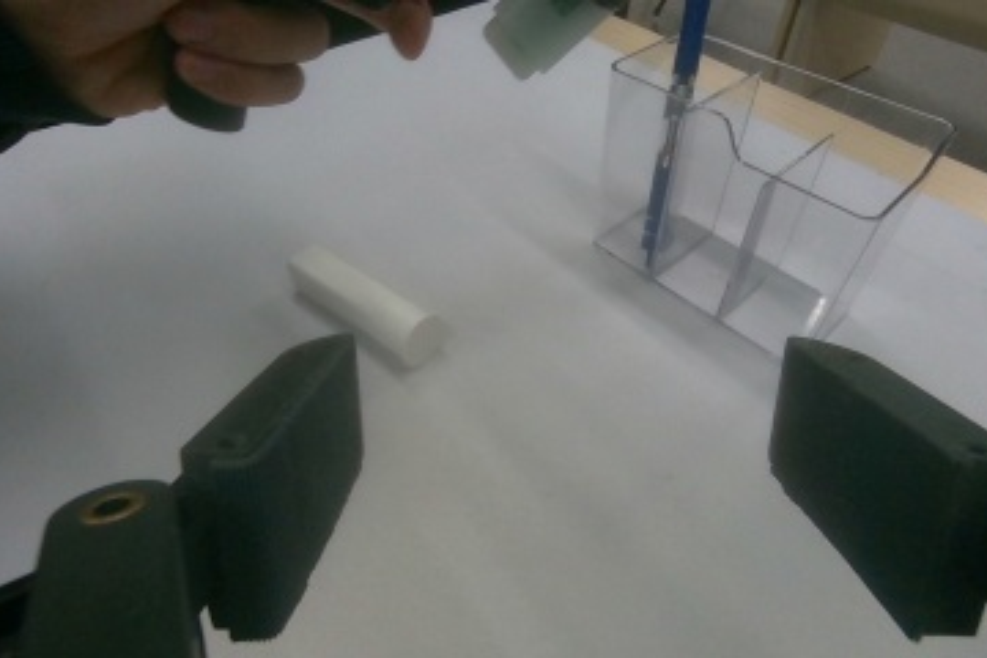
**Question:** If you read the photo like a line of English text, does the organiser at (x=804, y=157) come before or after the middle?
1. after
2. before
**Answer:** 1. after

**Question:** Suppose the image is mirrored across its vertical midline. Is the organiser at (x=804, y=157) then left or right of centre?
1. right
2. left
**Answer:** 2. left

